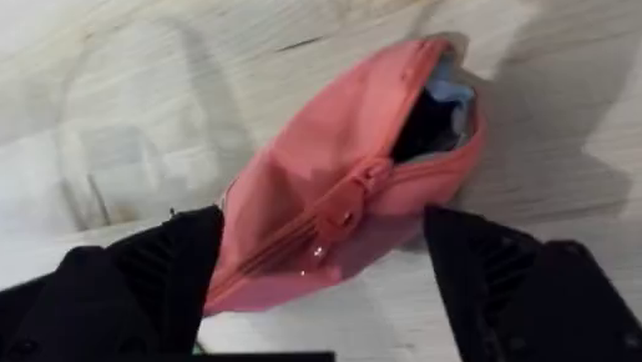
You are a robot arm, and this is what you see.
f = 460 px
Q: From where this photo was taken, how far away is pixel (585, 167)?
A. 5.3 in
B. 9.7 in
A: B. 9.7 in
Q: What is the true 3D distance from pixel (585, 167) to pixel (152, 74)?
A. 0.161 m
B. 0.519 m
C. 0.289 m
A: C. 0.289 m
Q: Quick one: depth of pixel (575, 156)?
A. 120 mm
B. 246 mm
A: B. 246 mm
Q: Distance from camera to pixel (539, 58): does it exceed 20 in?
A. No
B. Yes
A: A. No
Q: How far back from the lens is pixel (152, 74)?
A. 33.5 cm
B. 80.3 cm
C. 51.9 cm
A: A. 33.5 cm
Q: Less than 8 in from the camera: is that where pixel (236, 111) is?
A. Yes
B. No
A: B. No
